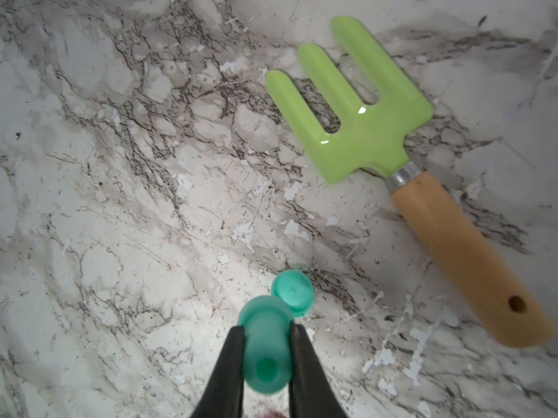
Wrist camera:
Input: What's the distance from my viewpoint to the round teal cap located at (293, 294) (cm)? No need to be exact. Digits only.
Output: 14
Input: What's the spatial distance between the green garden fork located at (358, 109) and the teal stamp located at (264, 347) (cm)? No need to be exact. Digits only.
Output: 13
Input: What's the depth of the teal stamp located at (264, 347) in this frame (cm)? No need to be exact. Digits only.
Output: 8
